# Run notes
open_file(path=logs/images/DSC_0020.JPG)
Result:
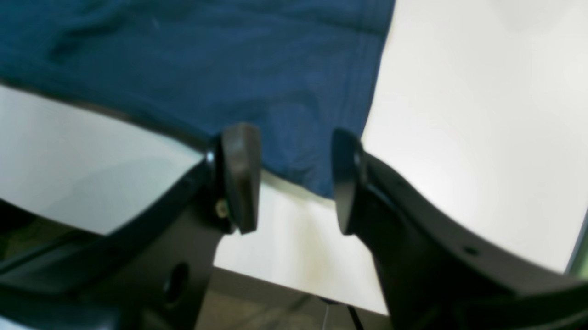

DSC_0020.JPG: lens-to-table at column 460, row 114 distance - 173 millimetres
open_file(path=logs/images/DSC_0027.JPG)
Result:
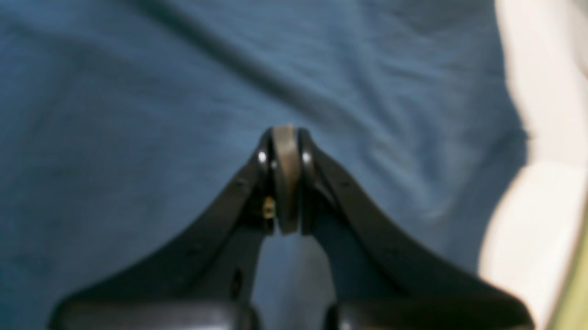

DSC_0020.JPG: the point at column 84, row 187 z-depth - 166 millimetres
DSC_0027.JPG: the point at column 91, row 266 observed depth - 156 millimetres
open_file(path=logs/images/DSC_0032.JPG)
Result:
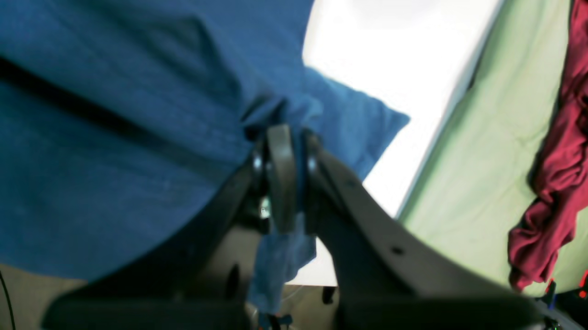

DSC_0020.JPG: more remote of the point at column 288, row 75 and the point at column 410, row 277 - the point at column 288, row 75
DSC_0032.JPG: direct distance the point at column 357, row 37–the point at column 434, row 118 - 109 millimetres
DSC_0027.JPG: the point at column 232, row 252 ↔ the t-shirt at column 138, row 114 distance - 149 millimetres
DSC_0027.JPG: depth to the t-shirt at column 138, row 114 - 169 millimetres
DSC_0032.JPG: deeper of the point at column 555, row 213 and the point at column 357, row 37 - the point at column 555, row 213
